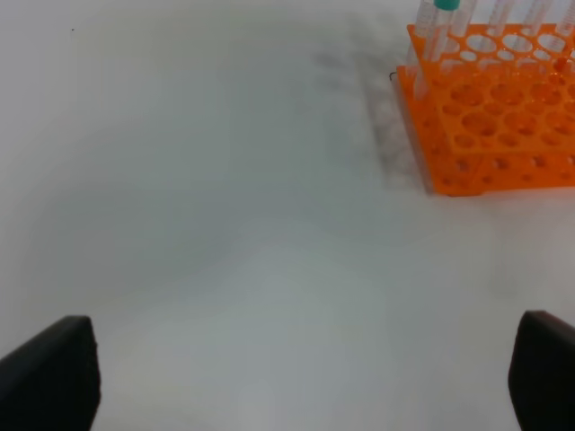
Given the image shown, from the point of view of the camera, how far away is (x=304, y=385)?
36.6 cm

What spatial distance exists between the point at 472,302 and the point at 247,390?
18.1 centimetres

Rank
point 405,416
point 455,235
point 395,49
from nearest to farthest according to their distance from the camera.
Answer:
1. point 405,416
2. point 455,235
3. point 395,49

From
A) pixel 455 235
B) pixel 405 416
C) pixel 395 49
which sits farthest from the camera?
pixel 395 49

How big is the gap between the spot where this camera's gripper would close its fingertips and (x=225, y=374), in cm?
25.9

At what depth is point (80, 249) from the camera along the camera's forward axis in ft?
1.38

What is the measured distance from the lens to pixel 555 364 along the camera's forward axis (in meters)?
0.11

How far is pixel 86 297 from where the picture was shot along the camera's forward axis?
0.40 m

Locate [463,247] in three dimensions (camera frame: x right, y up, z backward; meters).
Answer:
(0.140, -0.024, -0.445)

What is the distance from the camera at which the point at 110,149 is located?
488 mm

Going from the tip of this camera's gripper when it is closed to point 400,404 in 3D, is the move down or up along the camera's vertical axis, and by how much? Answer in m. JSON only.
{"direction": "down", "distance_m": 0.093}

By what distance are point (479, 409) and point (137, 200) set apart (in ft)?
1.26

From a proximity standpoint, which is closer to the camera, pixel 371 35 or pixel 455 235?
pixel 455 235

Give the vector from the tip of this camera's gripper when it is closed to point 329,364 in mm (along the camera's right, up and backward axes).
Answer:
(23, -71, -252)

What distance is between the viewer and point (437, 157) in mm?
487

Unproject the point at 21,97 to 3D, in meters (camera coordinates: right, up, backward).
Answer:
(-0.255, 0.114, -0.520)

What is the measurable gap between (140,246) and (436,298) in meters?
0.23

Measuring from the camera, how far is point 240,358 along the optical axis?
37.5 centimetres

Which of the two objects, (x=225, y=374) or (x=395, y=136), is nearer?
(x=225, y=374)

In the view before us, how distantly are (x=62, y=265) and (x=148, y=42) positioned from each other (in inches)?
11.21

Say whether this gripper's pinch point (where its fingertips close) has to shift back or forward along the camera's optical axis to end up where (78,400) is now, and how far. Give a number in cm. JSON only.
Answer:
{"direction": "back", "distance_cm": 2.3}

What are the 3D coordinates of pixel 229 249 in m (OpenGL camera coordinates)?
(-0.049, -0.025, -0.430)

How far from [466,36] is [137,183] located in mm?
346

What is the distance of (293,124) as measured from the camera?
0.53 metres

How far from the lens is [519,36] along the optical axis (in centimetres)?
54.7

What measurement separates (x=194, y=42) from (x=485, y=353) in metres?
0.55

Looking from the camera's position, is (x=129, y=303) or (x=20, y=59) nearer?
(x=129, y=303)
